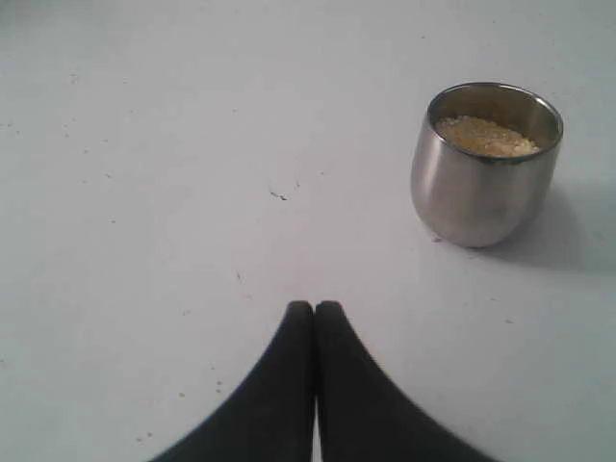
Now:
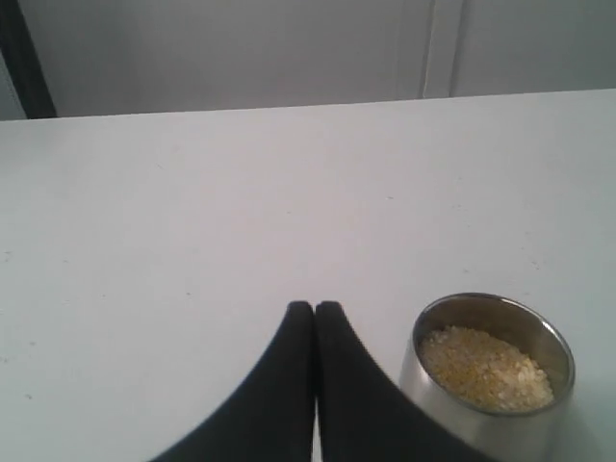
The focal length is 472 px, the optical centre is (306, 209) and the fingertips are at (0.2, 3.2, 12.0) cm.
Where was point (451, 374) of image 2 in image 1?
[457, 143]
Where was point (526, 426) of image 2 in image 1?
[514, 174]
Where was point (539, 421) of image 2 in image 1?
[525, 166]
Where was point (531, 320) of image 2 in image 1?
[526, 99]
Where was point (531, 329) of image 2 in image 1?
[527, 110]
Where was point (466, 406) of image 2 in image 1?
[468, 154]
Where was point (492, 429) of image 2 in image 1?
[488, 178]
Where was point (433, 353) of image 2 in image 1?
[445, 130]
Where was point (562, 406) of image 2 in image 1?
[546, 158]
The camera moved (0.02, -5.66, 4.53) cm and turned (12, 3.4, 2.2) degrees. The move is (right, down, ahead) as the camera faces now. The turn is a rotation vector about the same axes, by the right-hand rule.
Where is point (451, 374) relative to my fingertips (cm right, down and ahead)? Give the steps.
Match in image 1: (457, 143)
Lens distortion: small
Without the rotation = (457, 143) rotated by (-12, -3.4, -2.2) degrees = (425, 238)
Disparity in y = 238 - 374 = -136 px
Pixels from centre = 238 - 209 = 29 px
Depth = (focal length × move down - pixels from centre × move ahead) / disparity = (472 × (-5.66) - 29 × 4.53) / (-136) = (-2671.52 - 131.37) / (-136) = -2802.89 / (-136) = 20.6 cm
Right of the camera ≈ 6.2 cm
Down from the camera ≈ 7.1 cm
Offset = (right, down, depth) - fingertips = (6.2, 7.1, 20.6) - (0.2, 3.2, 12.0) = (6.0, 3.9, 8.6) cm
If I closed now, would that point be between the fingertips? no
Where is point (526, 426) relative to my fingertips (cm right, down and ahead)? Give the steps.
Match in image 1: (514, 174)
Lens distortion: small
Without the rotation = (514, 174) rotated by (-12, -3.4, -2.2) degrees = (483, 266)
Disparity in y = 266 - 426 = -160 px
Pixels from centre = 266 - 209 = 57 px
Depth = (focal length × move down - pixels from centre × move ahead) / disparity = (472 × (-5.66) - 57 × 4.53) / (-160) = (-2671.52 - 258.21) / (-160) = -2929.73 / (-160) = 18.3 cm
Right of the camera ≈ 8.4 cm
Down from the camera ≈ 8.3 cm
Offset = (right, down, depth) - fingertips = (8.4, 8.3, 18.3) - (0.2, 3.2, 12.0) = (8.2, 5.1, 6.3) cm
If I closed now, would that point be between the fingertips? no
